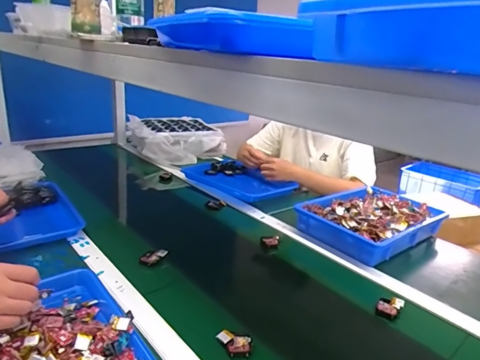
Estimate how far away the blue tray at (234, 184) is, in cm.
125.4
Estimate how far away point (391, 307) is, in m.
0.65
